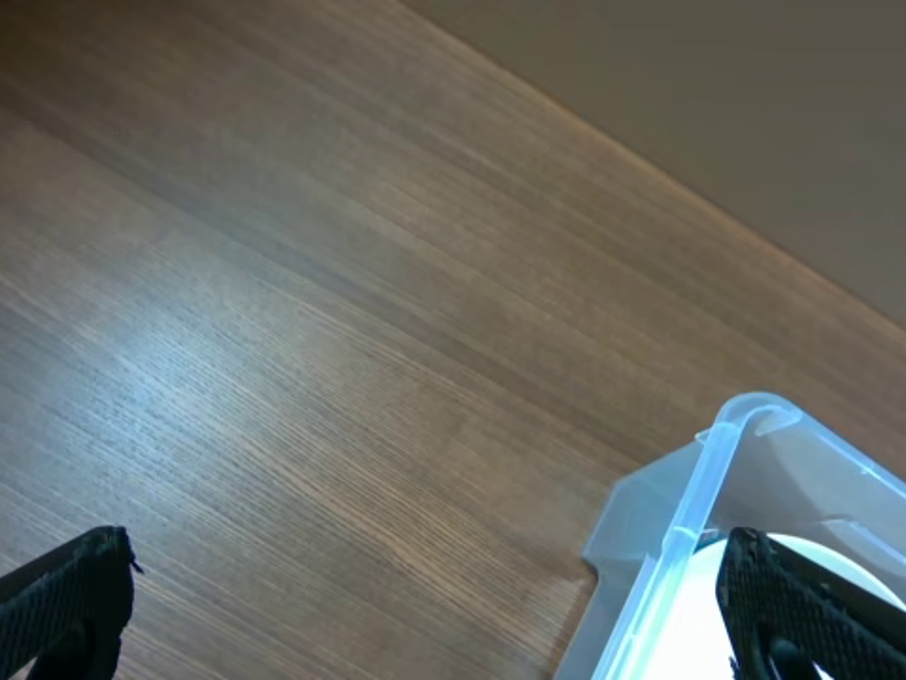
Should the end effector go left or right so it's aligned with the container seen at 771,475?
Right.
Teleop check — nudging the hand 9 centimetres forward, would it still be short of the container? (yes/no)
Yes.
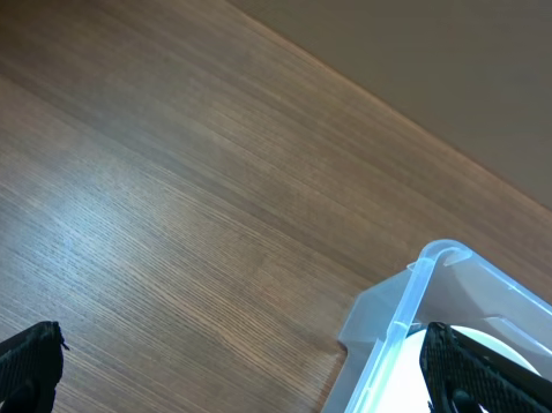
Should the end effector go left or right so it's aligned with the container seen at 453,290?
Right.
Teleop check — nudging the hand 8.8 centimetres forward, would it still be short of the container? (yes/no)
Yes.
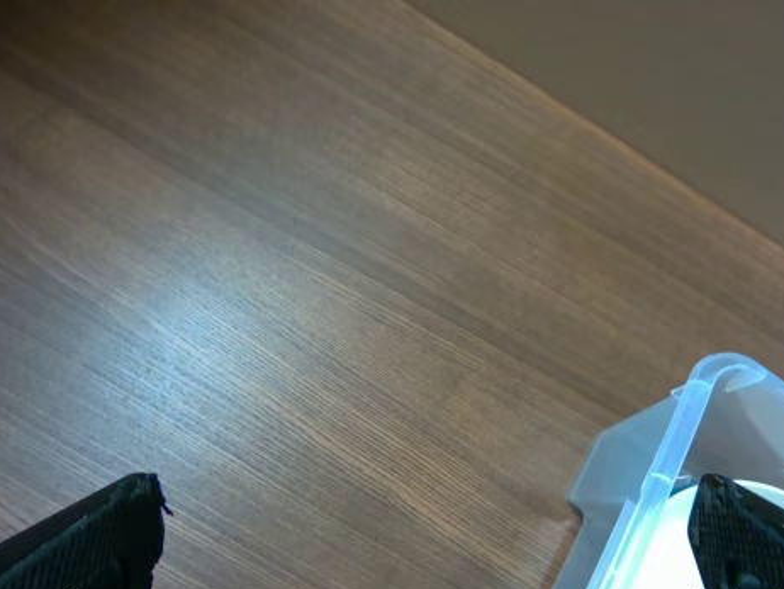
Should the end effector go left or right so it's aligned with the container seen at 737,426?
Right.
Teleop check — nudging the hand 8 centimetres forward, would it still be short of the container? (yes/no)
Yes.
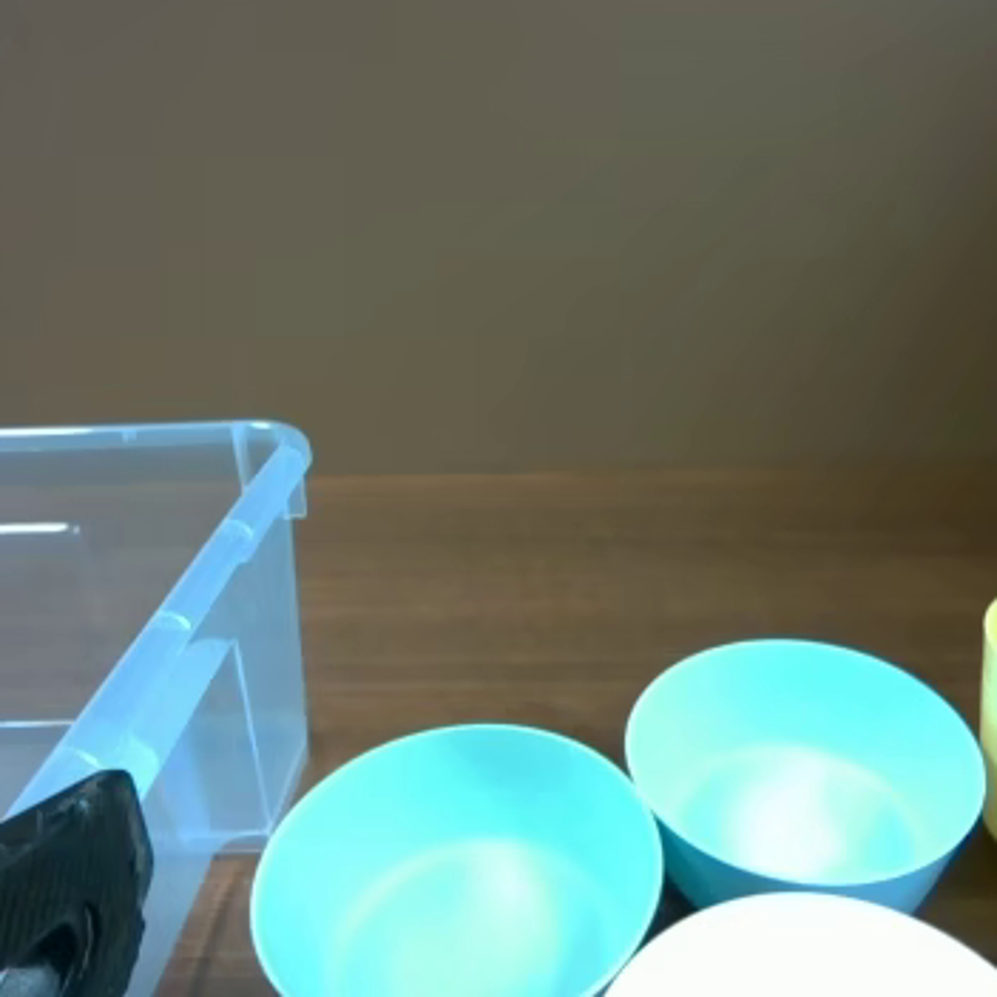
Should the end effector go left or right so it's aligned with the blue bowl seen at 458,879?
Left.
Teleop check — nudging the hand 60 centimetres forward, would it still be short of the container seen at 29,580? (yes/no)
No.
